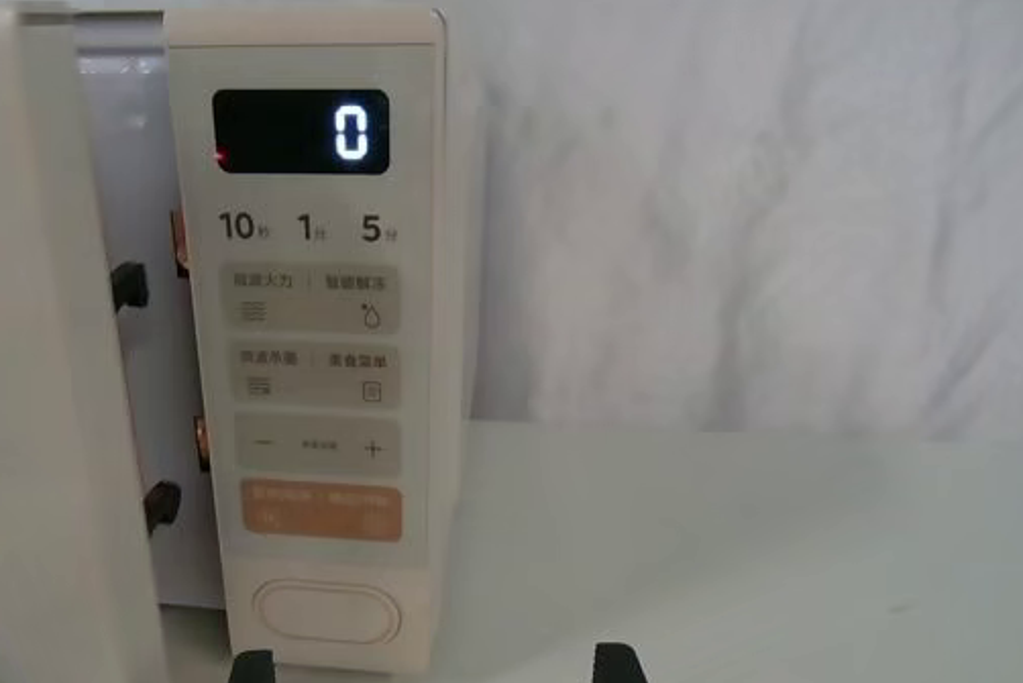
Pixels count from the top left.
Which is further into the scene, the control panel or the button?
button
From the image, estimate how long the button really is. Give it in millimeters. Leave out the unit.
58
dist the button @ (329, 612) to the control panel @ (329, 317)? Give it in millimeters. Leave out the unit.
119
